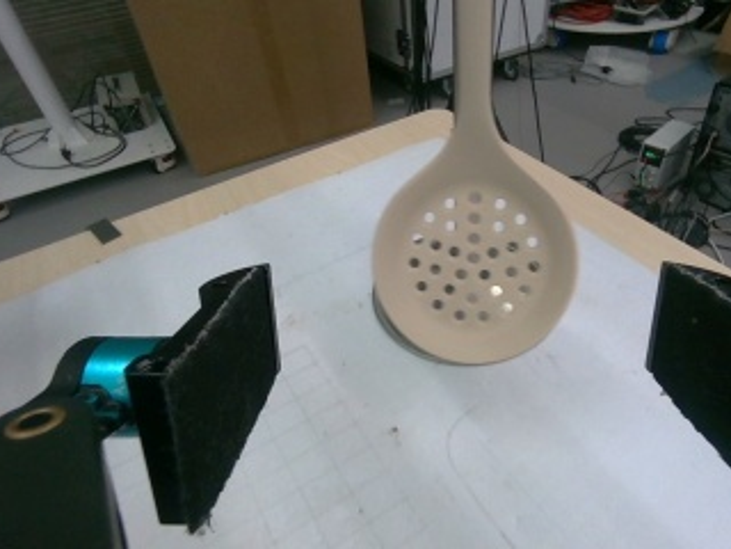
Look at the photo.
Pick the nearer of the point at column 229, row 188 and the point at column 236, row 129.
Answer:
The point at column 229, row 188
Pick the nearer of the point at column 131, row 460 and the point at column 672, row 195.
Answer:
The point at column 131, row 460
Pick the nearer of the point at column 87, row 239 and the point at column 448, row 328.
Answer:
The point at column 448, row 328
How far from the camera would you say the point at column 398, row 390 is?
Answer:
33.3 centimetres
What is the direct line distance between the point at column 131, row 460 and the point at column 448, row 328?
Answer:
21.8 centimetres
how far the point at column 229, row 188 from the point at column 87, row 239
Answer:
15.3 centimetres
